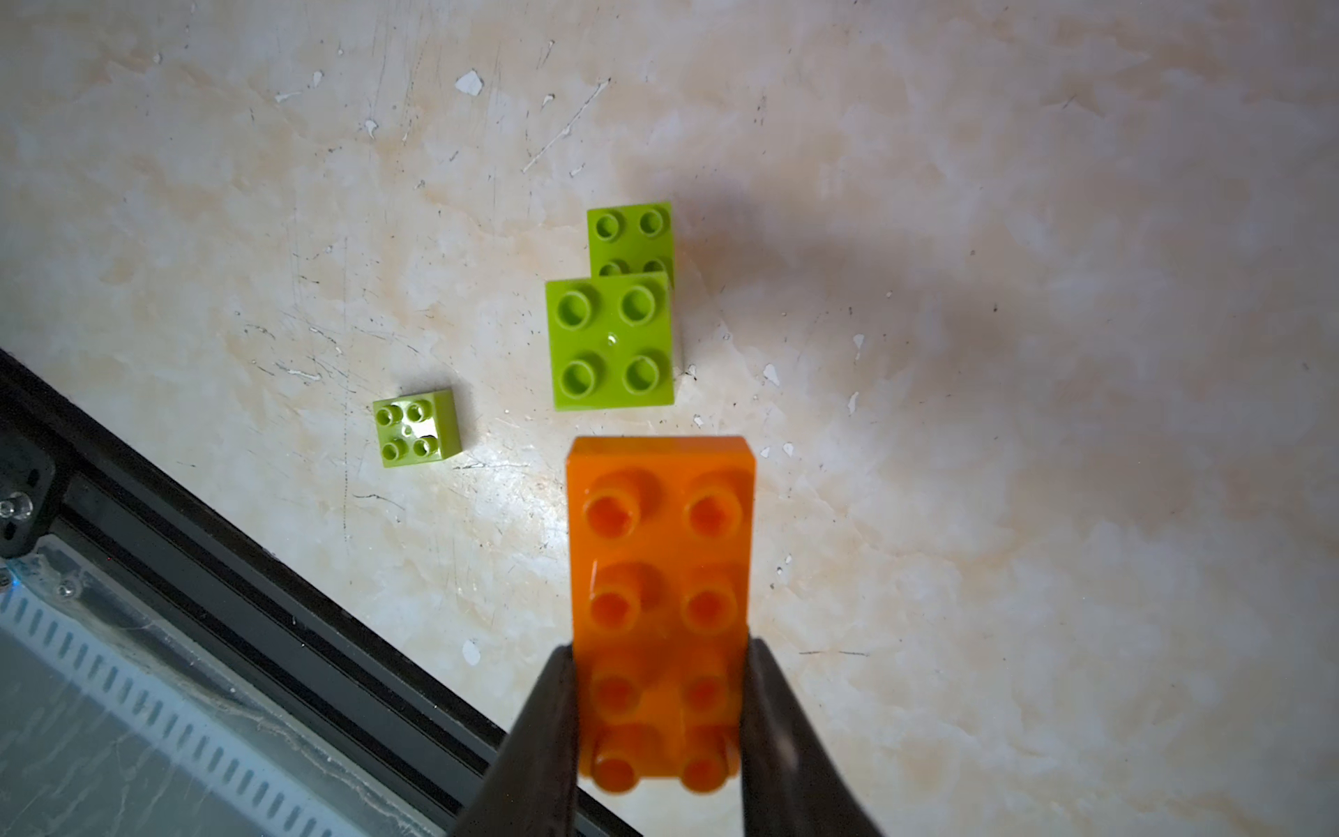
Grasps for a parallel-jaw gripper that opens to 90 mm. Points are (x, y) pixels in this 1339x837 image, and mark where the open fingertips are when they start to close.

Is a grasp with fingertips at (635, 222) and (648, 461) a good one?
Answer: Yes

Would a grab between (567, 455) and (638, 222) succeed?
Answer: Yes

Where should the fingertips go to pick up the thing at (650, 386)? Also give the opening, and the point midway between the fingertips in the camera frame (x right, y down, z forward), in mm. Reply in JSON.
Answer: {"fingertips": [[543, 350], [711, 340]], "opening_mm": 53, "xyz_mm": [-9, -17, 146]}

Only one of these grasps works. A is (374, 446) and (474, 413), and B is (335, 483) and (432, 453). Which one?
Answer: A

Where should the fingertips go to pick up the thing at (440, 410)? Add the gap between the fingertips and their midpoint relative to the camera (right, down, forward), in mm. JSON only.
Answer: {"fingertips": [[411, 347], [433, 504]], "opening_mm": 77, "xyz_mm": [-119, 12, 243]}

